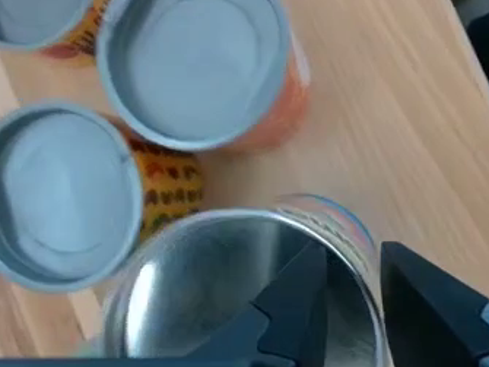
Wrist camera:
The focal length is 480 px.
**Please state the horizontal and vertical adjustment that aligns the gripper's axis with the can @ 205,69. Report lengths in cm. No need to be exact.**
5 centimeters left, 4 centimeters up

